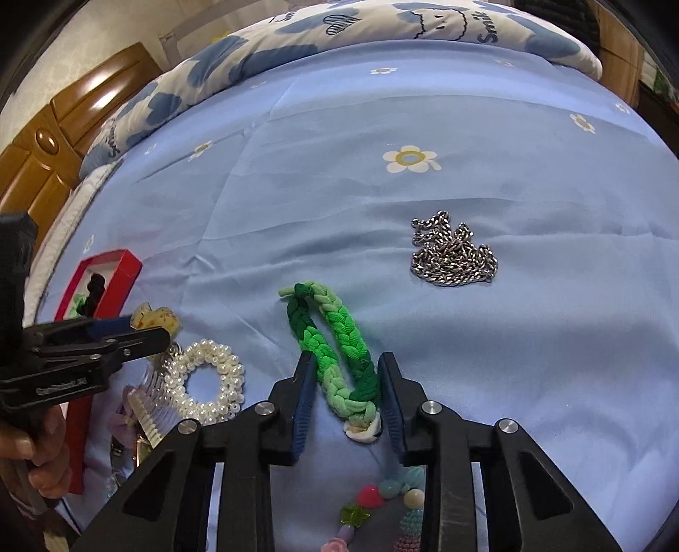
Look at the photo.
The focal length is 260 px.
In this picture, how far from the camera is point (x=469, y=215)?
A) 16 cm B) 27 cm
Answer: A
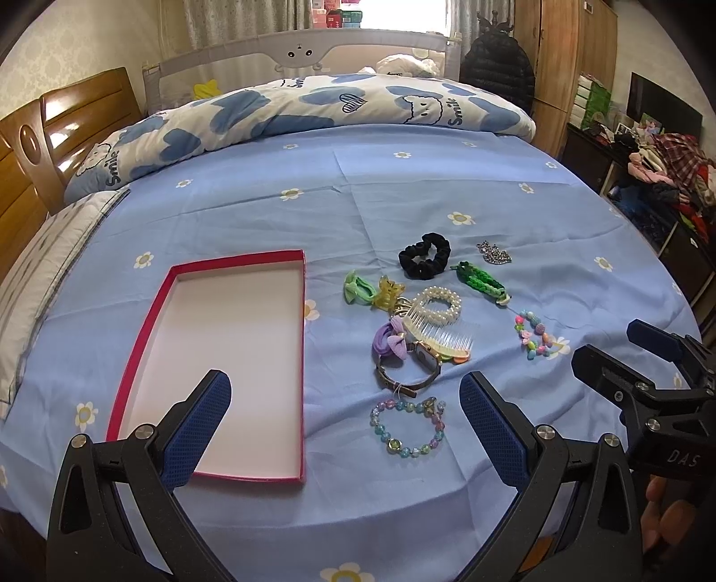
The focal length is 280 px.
In this picture, how far from the camera is point (x=517, y=129)?
A) 89 cm B) 188 cm C) 397 cm
Answer: A
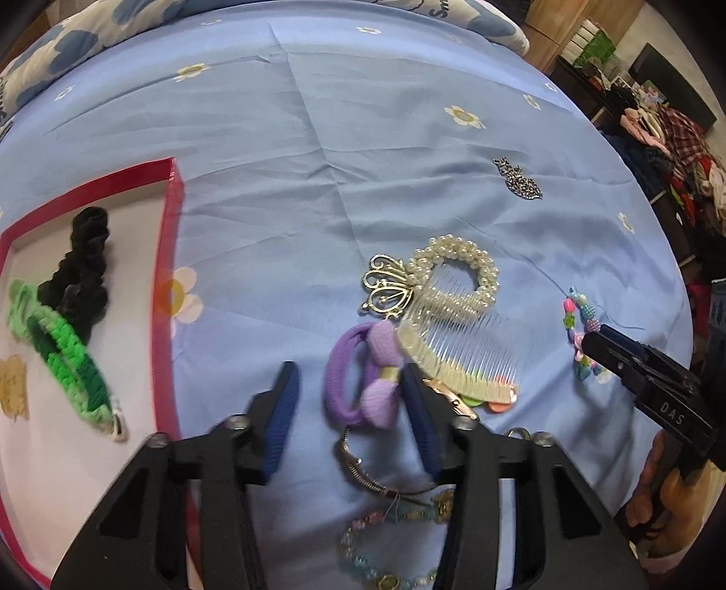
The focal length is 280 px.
In this picture, how far from the camera is point (x=524, y=406)?
A) 13 cm B) 7 cm
Answer: A
